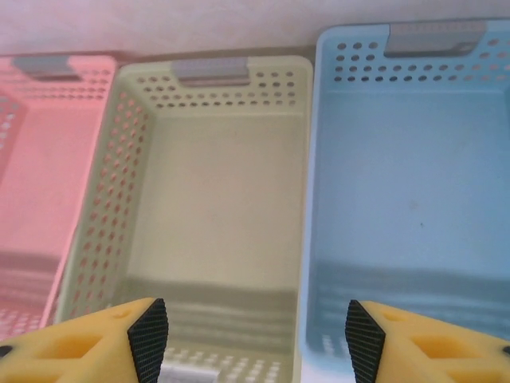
From the jaws, the light blue basket at 408,227 is off to the right as seen in the photo.
Left/right direction to push the pink basket at 53,96 to the light blue basket at 408,227: right.
The pink basket at 53,96 is the target; the vertical direction the light blue basket at 408,227 needs to travel in the image is up.
